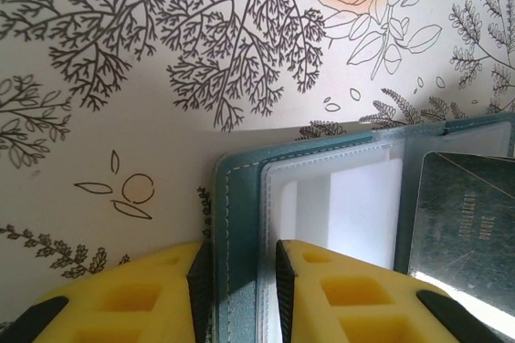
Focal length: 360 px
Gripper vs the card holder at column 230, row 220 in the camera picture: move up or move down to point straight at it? Up
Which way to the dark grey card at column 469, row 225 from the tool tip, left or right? Right
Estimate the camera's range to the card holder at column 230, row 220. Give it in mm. 87 millimetres
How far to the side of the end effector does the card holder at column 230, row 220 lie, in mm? 3 millimetres left
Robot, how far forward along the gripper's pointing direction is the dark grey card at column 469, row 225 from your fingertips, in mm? 17 millimetres
